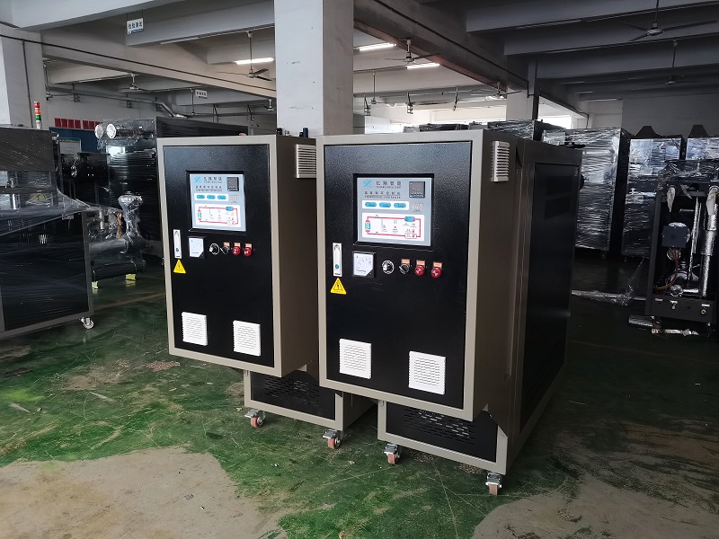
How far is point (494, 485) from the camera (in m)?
2.11
